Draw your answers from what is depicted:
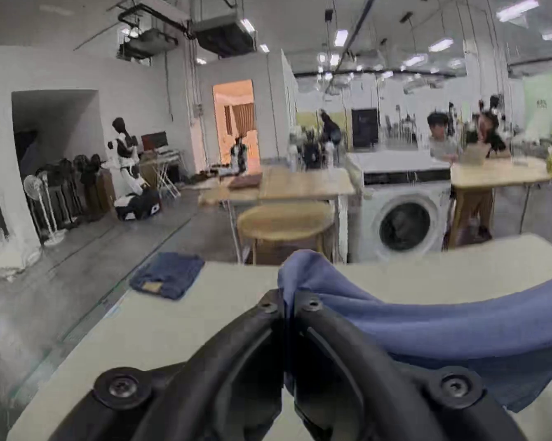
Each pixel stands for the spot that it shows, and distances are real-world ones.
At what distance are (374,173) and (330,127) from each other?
15.681 feet

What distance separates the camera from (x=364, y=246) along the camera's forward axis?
4.550 feet

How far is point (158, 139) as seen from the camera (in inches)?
182.56

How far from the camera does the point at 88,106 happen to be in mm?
3270

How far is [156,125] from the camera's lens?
4892mm

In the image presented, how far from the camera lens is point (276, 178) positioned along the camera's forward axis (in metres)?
1.709

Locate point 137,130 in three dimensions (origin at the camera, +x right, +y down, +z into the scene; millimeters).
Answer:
(-3081, -1880, 4331)

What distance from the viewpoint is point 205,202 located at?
4.658 ft

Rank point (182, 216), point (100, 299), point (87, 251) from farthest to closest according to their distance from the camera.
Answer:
point (182, 216)
point (87, 251)
point (100, 299)

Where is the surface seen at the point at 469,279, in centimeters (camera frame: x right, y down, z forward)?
(72.1, 25.3, 67.9)

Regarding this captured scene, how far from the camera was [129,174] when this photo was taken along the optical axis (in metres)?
3.013

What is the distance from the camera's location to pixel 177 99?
4.960 metres

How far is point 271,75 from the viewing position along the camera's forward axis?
5169 millimetres

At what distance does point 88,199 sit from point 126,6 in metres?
3.974

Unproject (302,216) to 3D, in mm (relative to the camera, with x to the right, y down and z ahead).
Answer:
(204, -27, 1788)

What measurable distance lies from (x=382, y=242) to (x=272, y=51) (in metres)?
5.724

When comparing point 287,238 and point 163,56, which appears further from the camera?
point 163,56

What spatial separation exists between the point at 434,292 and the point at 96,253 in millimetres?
3183

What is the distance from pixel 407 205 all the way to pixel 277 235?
84.2 centimetres

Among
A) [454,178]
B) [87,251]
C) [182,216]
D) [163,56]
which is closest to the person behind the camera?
[454,178]

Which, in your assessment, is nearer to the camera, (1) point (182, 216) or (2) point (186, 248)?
(2) point (186, 248)

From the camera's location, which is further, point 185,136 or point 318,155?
point 185,136

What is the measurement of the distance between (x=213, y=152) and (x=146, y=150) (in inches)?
78.71
